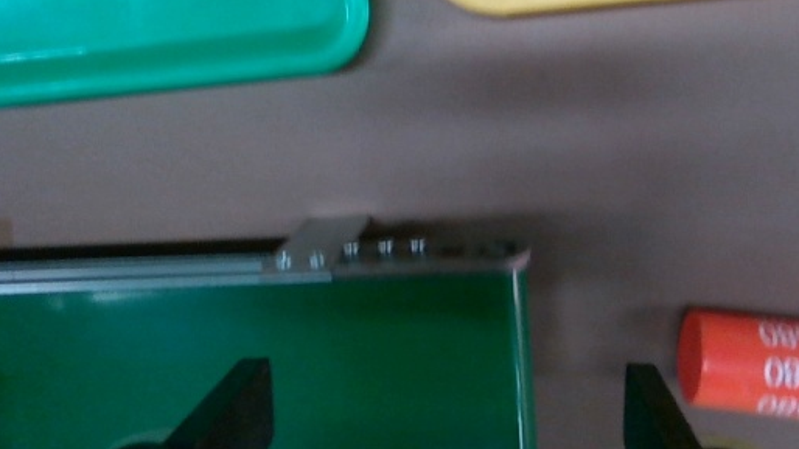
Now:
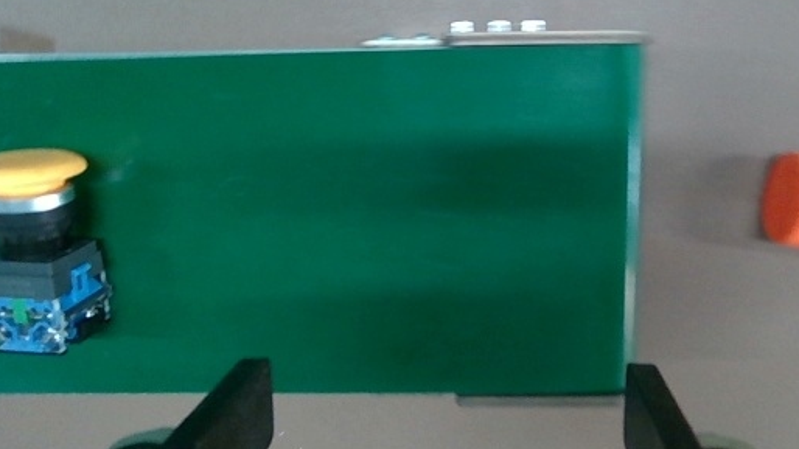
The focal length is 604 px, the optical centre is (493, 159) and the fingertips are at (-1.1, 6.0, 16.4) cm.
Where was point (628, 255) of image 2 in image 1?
[522, 447]
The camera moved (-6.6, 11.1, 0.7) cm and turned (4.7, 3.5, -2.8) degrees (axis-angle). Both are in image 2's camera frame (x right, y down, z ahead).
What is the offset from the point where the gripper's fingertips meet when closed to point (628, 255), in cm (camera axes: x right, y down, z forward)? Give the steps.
In image 1: (522, 447)
Lens distortion: small
With the camera's turn undone = (522, 447) rotated by (-4.7, -3.5, 2.8) degrees = (470, 511)
Disparity in y = 511 − 255 = 256 px
Pixels from centre = 511 − 159 = 352 px
Depth = (focal length × move down − pixels from centre × move ahead) ÷ disparity = (604 × 11.1 − 352 × 0.7) ÷ 256 = (6704.4 − 246.4) ÷ 256 = 6458 ÷ 256 = 25.2 cm
Right of the camera = (x − centre x) × depth ÷ focal length = (628 − 493) × 25.2 ÷ 604 = 5.6 cm
Down from the camera = (y − centre y) × depth ÷ focal length = (255 − 159) × 25.2 ÷ 604 = 4.0 cm
From the fingertips = (right, down, depth) − fingertips = (5.6, 4.0, 25.2) − (-1.1, 6.0, 16.4) = (6.7, -2.0, 8.8) cm
Is that point where the fingertips would close? no
